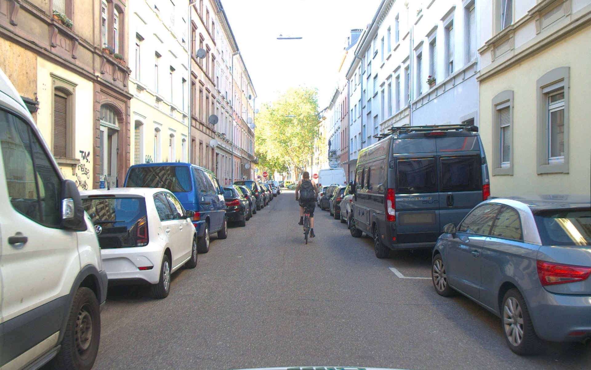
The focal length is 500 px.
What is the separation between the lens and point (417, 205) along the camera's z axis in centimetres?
939

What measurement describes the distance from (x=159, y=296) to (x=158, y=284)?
0.20m

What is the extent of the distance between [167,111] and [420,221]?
687 inches

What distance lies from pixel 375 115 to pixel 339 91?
81.1 feet

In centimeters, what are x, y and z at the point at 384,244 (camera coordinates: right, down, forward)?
(175, 124, 1032)

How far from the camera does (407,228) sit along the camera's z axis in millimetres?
9407

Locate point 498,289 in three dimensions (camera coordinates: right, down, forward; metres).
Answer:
(2.09, 1.08, 5.23)

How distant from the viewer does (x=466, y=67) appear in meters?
16.6

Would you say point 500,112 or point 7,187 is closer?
point 7,187

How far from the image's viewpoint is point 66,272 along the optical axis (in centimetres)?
371

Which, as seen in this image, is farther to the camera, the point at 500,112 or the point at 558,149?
the point at 500,112

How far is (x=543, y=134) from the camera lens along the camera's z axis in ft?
38.2

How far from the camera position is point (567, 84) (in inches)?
416

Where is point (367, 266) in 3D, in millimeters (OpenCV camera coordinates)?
(1276, 1525, 9419)

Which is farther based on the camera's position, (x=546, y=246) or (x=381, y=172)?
(x=381, y=172)

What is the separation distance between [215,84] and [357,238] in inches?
1081

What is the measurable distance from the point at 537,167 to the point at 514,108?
190cm

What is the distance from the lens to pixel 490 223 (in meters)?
5.77

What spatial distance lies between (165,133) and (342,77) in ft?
119

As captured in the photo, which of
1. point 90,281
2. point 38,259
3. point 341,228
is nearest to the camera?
point 38,259

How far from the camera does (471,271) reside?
6024 millimetres

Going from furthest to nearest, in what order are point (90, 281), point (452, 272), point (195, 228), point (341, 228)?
point (341, 228), point (195, 228), point (452, 272), point (90, 281)

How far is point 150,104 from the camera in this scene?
21.2 metres
